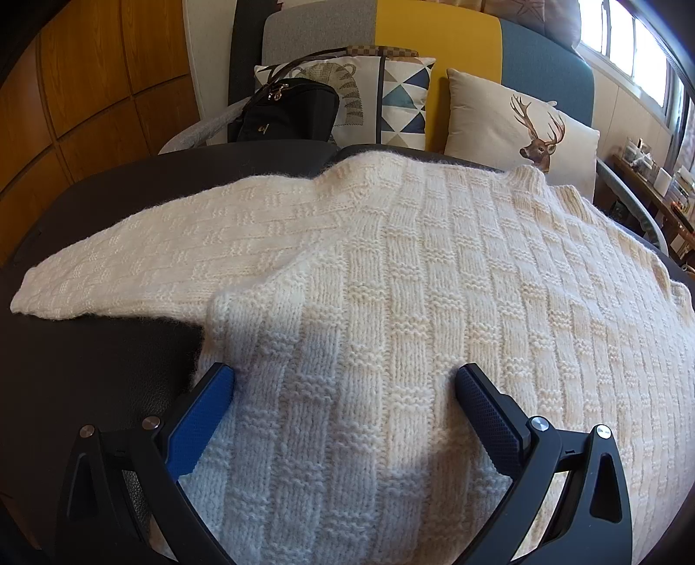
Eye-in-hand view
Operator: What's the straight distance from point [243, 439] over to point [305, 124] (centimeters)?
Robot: 59.4 centimeters
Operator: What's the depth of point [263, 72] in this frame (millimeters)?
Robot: 564 millimeters
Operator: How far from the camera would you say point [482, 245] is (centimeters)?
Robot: 15.0 centimeters
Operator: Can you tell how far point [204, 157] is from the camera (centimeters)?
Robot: 29.8 centimeters
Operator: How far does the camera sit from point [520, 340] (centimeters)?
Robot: 11.4 centimeters
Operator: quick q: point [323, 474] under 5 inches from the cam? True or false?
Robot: true
